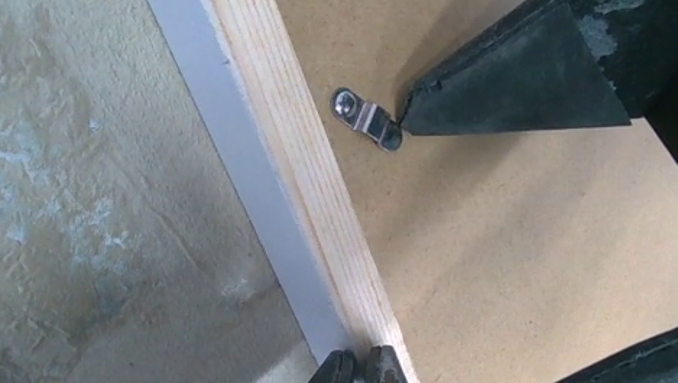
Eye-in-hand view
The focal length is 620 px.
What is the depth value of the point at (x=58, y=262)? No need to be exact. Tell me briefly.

Estimated at 12 centimeters.

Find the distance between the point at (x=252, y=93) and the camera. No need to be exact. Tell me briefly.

Around 12 centimeters.

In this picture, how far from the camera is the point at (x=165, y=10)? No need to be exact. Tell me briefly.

Looks like 12 centimeters.

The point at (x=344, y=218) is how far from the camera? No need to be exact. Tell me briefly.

14 centimeters or so.

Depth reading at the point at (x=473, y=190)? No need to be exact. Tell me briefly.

That's 18 centimeters.

